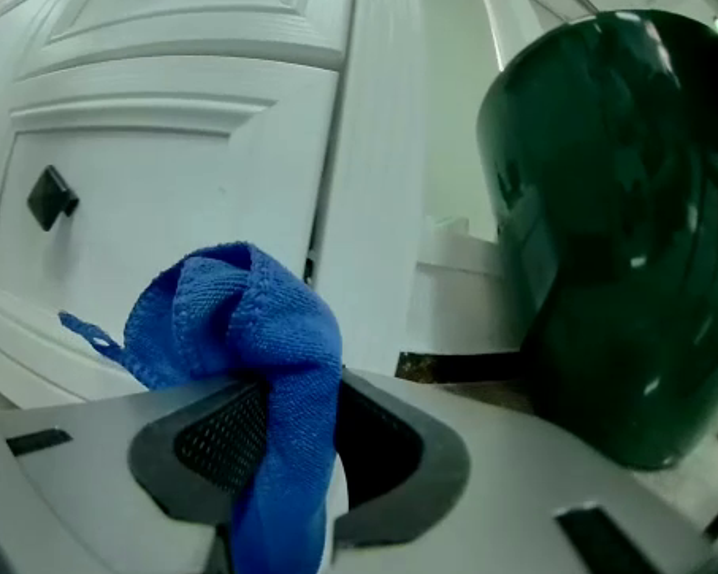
Operator: Give the 3D distance separating the surface at (x=496, y=349) and the cloth at (x=251, y=343).
Robot: Roughly 88.6cm.
Operator: How far is the surface at (x=243, y=140) from where the picture was taken?
Robot: I'd estimate 9.5cm.
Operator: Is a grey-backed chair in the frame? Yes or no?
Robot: No
